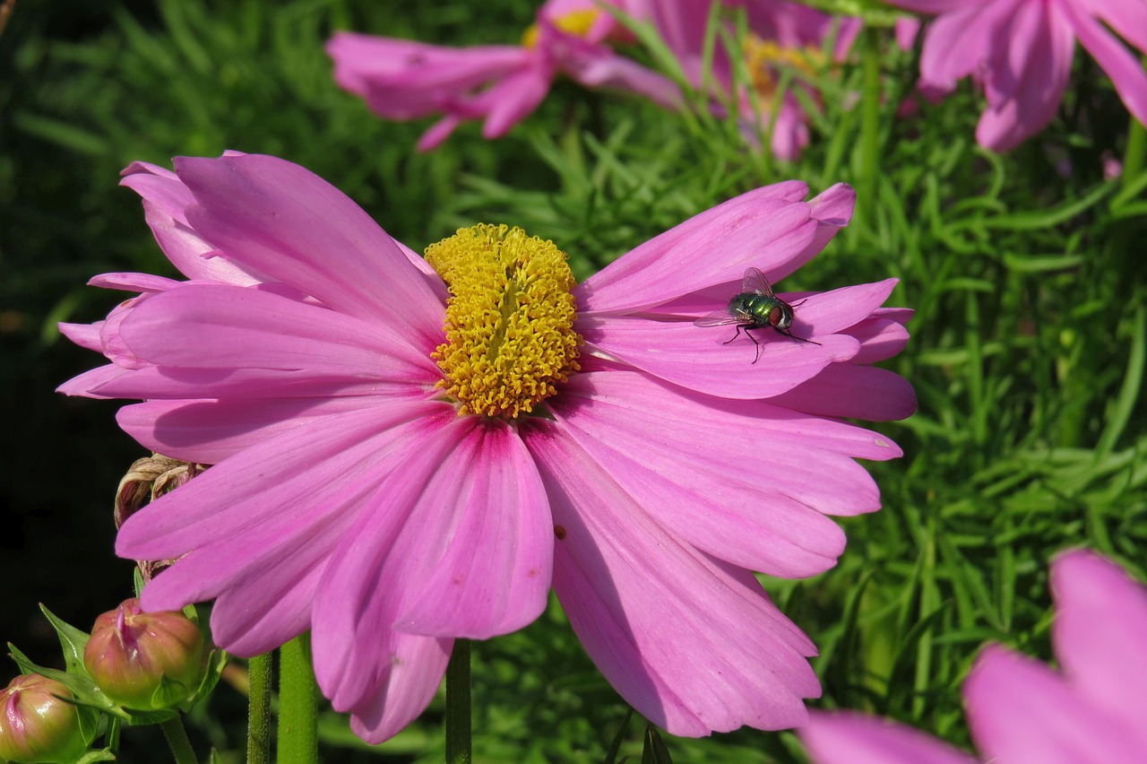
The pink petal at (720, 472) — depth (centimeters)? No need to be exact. 17 cm
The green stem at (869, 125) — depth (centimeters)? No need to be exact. 25 cm
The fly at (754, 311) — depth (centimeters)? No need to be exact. 18 cm
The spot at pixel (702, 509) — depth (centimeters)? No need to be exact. 16 cm
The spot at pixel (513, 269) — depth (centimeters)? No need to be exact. 19 cm
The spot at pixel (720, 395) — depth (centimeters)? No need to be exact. 17 cm
